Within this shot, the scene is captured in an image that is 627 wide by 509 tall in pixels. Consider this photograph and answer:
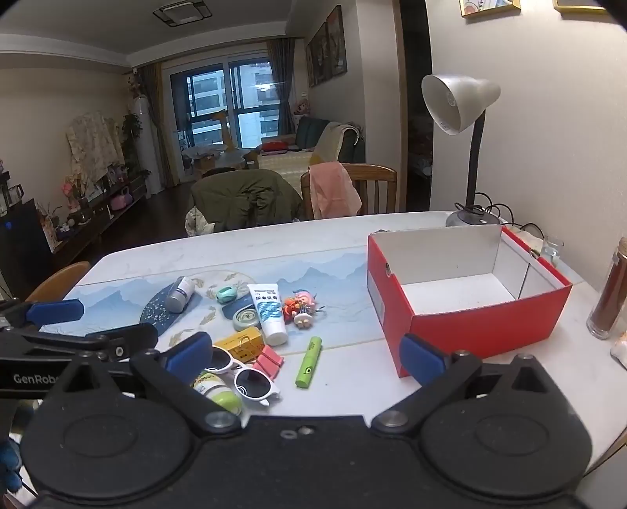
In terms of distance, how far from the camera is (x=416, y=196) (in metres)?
3.143

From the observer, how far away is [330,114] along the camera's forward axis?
295.3 cm

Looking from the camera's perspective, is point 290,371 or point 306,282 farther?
point 306,282

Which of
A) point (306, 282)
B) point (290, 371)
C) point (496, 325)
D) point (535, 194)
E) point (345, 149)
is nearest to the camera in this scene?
point (496, 325)

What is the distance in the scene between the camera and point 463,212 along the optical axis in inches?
28.14

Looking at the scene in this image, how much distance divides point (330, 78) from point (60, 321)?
3.255 m

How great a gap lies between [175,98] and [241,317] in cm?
510.5

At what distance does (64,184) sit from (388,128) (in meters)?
3.325

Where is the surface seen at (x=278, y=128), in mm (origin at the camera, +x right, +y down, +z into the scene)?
(-497, -2369, 4568)

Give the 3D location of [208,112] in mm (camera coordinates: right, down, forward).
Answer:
(-1688, -2640, 4266)

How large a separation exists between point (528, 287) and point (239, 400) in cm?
48.6

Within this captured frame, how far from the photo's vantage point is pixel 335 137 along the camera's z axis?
7.044 ft

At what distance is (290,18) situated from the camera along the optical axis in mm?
2728

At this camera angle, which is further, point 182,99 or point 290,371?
point 182,99

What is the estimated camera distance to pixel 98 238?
2.729m

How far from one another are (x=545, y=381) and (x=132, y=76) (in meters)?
5.494

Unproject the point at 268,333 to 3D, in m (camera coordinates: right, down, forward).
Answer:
(-0.056, 0.093, 0.404)

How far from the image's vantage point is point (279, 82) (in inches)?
161.20

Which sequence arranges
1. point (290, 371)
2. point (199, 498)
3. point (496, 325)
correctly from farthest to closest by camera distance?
1. point (290, 371)
2. point (496, 325)
3. point (199, 498)

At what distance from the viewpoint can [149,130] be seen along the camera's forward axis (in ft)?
12.592

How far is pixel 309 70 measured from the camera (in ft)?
11.795

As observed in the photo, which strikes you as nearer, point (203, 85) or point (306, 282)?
point (306, 282)

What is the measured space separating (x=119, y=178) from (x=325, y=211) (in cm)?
367.3
